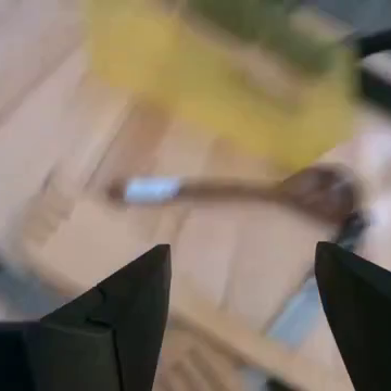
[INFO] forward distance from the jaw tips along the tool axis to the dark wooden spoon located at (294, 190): 0.217 m
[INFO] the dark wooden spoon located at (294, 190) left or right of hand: Right
